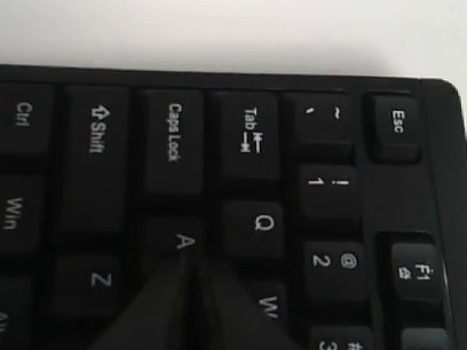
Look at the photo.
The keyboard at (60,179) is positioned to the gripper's left.
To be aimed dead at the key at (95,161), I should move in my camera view up.
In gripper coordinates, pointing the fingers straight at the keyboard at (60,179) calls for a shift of 31 mm left and 23 mm up.
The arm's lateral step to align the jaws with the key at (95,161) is 23 mm left.
